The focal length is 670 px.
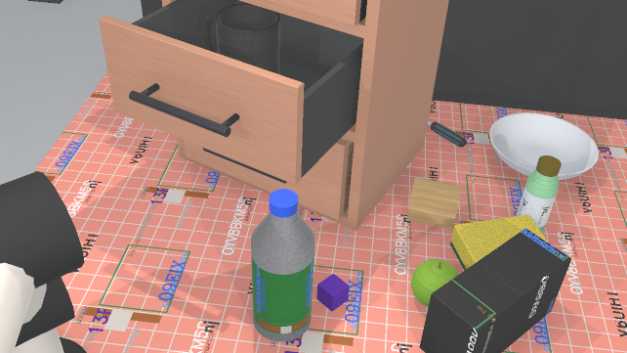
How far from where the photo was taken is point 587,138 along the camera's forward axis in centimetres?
106.0

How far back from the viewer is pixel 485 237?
869mm

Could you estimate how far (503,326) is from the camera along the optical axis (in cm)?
72.0

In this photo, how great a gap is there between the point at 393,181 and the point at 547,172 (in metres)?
0.23

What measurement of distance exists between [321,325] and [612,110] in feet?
3.07

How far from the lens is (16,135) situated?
2.62 metres

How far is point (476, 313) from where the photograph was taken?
2.272 feet

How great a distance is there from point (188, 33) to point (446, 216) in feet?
1.41

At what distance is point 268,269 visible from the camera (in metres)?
0.70

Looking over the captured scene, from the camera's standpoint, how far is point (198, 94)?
745 millimetres

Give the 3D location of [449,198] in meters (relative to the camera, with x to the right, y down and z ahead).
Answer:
(0.186, 0.031, 0.901)

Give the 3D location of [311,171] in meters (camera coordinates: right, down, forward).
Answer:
(-0.003, -0.006, 0.890)

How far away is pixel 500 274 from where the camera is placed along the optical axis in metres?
0.74

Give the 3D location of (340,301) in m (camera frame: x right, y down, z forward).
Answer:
(0.033, 0.153, 0.812)

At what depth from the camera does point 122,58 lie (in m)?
0.78
